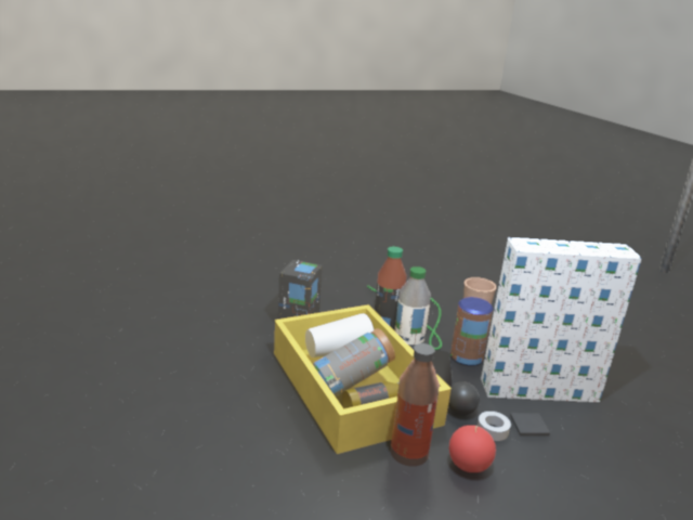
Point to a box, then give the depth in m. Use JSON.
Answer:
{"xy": [558, 319], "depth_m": 1.066}

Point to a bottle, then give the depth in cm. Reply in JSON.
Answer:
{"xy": [413, 308], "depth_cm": 121.6}

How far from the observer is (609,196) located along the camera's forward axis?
2356 mm

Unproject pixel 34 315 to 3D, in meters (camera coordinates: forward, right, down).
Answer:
(1.276, -0.642, 0.115)

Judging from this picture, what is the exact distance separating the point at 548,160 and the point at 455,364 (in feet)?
6.063

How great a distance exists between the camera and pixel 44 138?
2.542m

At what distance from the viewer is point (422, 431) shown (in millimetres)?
928

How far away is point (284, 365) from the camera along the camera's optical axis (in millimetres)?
1161

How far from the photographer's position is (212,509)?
33.44 inches

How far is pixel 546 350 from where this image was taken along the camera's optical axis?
3.583 ft

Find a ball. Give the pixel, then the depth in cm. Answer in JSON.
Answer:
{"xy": [463, 398], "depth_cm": 104.7}

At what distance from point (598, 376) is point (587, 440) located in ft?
0.427

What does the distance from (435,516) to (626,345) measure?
2.284 ft

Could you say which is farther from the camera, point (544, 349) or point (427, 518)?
point (544, 349)

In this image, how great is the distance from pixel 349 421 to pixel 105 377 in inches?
18.12

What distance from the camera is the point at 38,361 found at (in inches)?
44.60

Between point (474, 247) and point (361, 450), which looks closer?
point (361, 450)

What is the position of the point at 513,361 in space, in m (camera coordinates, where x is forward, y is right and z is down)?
(1.100, 0.297, 0.179)

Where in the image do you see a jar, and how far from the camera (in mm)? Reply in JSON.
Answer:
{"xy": [355, 361], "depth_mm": 1047}

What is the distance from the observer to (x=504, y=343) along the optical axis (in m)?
1.085

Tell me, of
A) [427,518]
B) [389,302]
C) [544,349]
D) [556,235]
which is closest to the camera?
[427,518]
